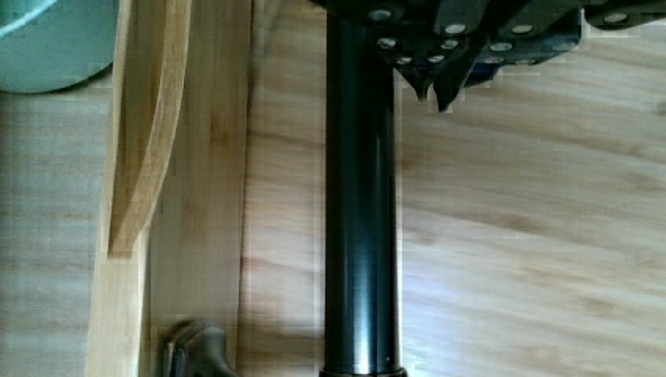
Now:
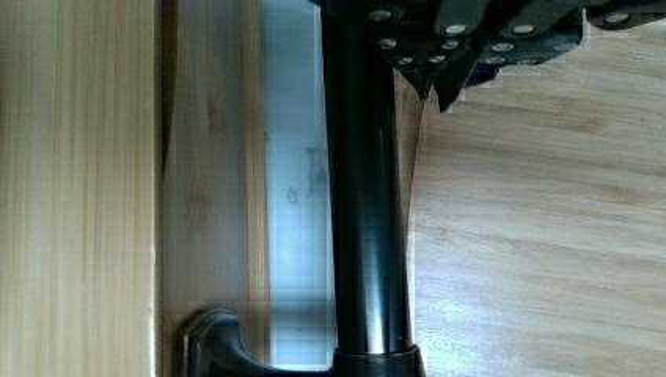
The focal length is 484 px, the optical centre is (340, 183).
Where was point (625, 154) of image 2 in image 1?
[436, 198]
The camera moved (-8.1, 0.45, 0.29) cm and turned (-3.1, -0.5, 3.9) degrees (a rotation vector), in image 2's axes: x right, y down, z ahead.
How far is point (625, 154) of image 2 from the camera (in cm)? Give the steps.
Match in image 1: (436, 198)
Lens distortion: small
With the camera's turn undone = (436, 198) rotated by (3.1, 0.5, -3.9) degrees = (440, 165)
Disparity in x = 440 − 625 = -185 px
Pixels from centre = 440 − 340 = 100 px
Depth = (focal length × move right − pixels from centre × move ahead) / disparity = (484 × (-8.1) − 100 × 0.29) / (-185) = (-3920.4 − 29) / (-185) = -3949.4 / (-185) = 21.3 cm
